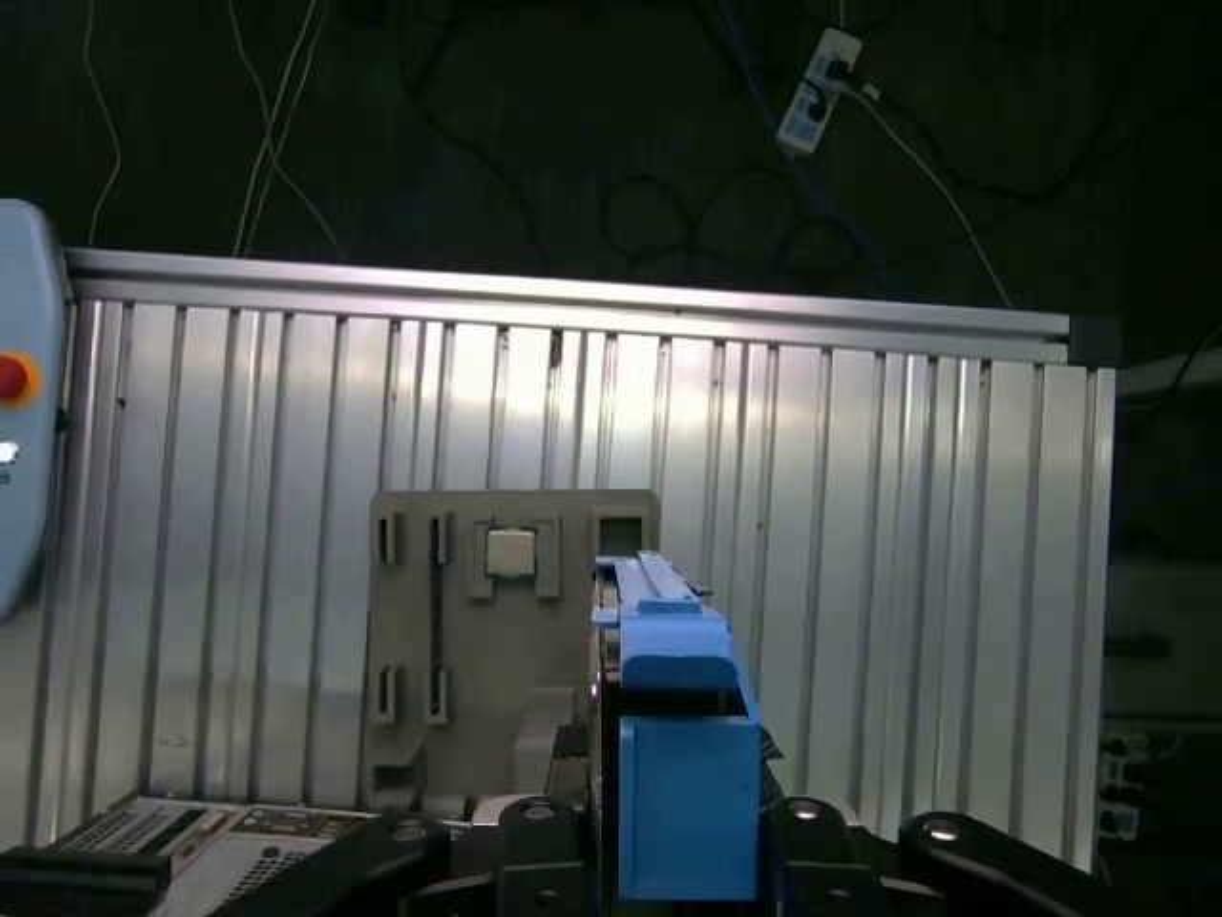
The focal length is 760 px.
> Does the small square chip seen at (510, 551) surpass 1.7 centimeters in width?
yes
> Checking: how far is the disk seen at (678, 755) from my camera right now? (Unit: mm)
approximately 113 millimeters
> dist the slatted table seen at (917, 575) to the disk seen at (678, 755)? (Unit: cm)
approximately 49.4 centimeters
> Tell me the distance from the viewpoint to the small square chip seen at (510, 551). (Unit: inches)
approximately 20.9 inches
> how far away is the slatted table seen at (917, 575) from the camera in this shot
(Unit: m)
approximately 0.555 meters
